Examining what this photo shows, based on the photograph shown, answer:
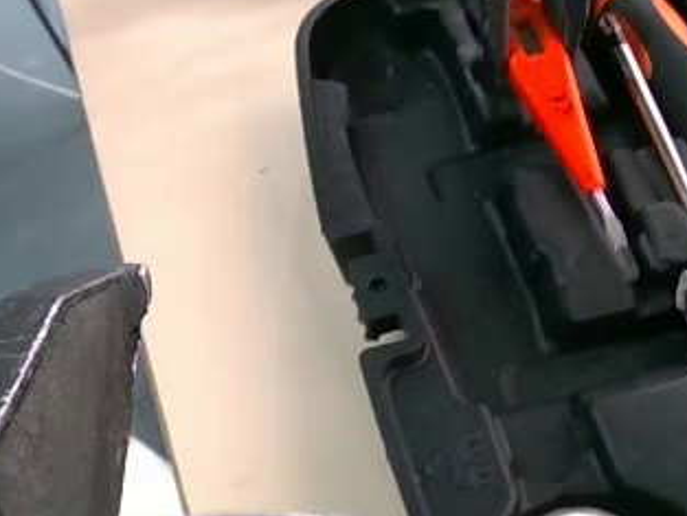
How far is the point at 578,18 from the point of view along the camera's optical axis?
256 millimetres

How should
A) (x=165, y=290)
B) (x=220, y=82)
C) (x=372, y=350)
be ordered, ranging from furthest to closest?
(x=220, y=82)
(x=165, y=290)
(x=372, y=350)

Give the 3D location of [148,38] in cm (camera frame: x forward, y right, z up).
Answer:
(33.2, -7.4, 8.4)

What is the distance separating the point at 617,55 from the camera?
10.40 inches

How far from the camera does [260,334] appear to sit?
0.247 metres

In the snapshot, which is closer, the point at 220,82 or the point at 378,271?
the point at 378,271

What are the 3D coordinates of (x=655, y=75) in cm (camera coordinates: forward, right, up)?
(26.3, 9.5, 5.6)

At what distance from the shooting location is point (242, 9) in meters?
0.336

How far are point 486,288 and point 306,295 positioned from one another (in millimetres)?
52

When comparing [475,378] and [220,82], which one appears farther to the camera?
[220,82]

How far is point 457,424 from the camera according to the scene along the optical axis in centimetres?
20.0

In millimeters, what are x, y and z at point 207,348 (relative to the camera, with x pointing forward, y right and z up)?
(247, -38, -25)

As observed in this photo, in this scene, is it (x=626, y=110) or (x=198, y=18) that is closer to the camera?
(x=626, y=110)

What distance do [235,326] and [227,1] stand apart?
0.493ft

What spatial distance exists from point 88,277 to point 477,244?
0.176 m

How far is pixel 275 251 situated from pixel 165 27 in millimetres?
121

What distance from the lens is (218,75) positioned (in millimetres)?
315

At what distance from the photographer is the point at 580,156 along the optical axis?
0.784ft

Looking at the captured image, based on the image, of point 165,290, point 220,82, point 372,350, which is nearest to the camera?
point 372,350

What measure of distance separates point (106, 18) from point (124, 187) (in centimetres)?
9.2

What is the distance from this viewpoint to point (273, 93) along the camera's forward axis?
30.6 centimetres

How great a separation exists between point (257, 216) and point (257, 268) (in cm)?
2.0

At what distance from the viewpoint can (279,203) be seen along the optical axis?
0.276 metres
